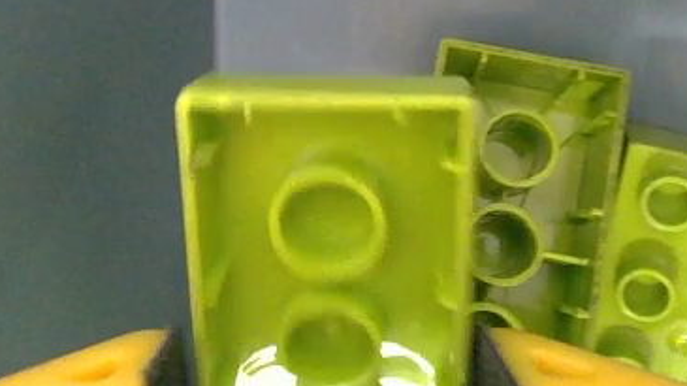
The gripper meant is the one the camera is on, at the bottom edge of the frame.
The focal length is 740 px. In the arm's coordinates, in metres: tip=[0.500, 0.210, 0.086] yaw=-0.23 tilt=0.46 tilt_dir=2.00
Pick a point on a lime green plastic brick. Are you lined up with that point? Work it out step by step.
Lime green plastic brick: at (326, 202)
Spot straight below the gripper: (324, 368)
Error right in the picture: about 0.002 m
Error up in the picture: about 0.023 m
Picture right, in the arm's axes = (cos(yaw), sin(yaw)) = (cos(-0.23), sin(-0.23)) = (0.974, -0.228)
Picture up, in the arm's axes = (-sin(yaw), cos(yaw)) = (0.228, 0.974)
Move = error right * picture right + error up * picture up = 0.002 * (0.974, -0.228) + 0.023 * (0.228, 0.974) = (0.007, 0.022) m
New position = tip + move = (0.500, 0.210) + (0.007, 0.022) = (0.507, 0.232) m
Distance to move = sqrt(0.007^2 + 0.022^2) = 0.023 m
Lined up (within 0.02 m)? 0.023 >= 0.02, so no
